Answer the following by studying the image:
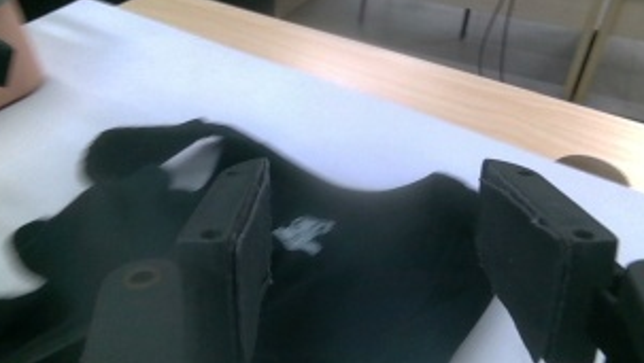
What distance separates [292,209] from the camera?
0.910 ft

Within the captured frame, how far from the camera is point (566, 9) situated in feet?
4.029

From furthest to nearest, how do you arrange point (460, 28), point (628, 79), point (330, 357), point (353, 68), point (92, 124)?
point (460, 28) → point (628, 79) → point (353, 68) → point (92, 124) → point (330, 357)

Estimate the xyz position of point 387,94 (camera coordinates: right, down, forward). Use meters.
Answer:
(0.057, -0.075, 0.393)

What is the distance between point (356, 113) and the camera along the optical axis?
0.346 metres

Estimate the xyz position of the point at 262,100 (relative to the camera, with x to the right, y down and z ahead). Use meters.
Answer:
(-0.047, -0.064, 0.365)

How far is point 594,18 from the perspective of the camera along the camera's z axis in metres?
1.208

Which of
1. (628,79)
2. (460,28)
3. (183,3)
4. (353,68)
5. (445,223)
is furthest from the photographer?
(460,28)

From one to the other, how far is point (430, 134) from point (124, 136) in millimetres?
204

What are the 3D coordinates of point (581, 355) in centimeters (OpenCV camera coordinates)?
(4.2, 2.8, 7.4)

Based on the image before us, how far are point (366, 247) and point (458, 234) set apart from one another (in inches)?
1.96

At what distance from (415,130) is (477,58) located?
1.434m

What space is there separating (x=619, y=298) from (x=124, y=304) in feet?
0.231

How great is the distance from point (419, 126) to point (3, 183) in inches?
11.29

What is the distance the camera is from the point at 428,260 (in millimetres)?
241

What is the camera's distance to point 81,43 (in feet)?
1.484

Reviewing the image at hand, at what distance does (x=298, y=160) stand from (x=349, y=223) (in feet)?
0.229

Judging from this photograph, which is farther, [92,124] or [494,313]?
[92,124]

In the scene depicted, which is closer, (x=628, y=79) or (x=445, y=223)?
(x=445, y=223)

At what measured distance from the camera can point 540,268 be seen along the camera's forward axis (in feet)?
0.245

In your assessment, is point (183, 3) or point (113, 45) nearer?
point (113, 45)

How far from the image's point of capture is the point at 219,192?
92mm

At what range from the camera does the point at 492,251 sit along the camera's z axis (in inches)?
3.68
